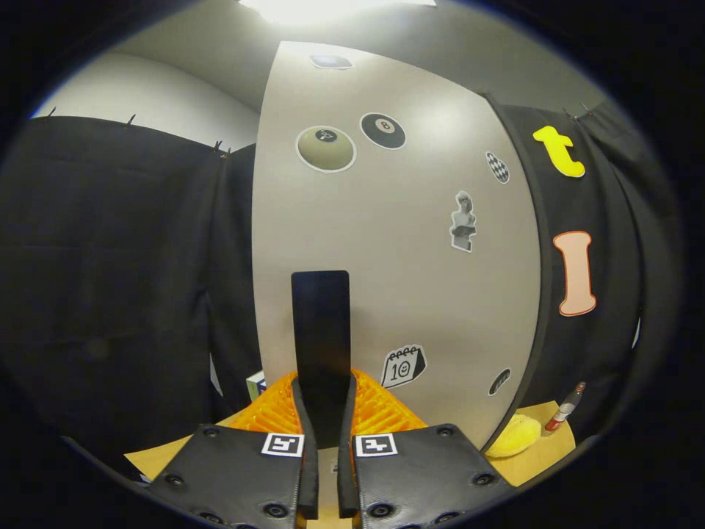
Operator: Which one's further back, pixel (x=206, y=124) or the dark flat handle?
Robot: Pixel (x=206, y=124)
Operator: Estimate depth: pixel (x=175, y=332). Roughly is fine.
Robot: 69 centimeters
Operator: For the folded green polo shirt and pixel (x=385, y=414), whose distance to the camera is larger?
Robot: Not in the image
